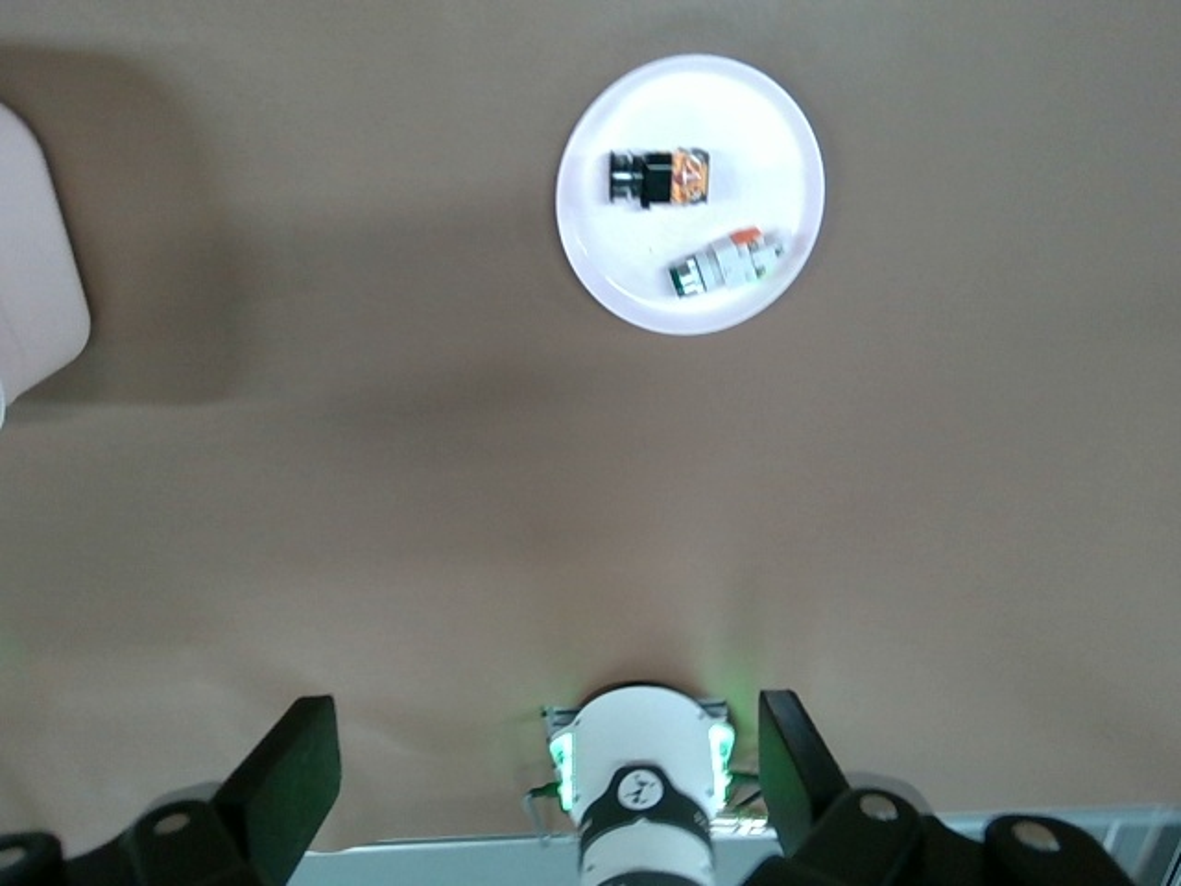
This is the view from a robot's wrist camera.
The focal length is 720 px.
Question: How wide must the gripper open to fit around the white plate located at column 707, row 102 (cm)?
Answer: 18.6 centimeters

